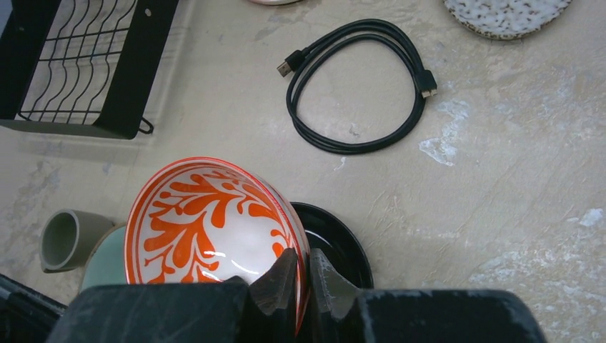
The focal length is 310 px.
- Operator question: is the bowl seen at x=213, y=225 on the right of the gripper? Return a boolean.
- false
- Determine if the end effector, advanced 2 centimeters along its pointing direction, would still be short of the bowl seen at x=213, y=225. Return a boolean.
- true
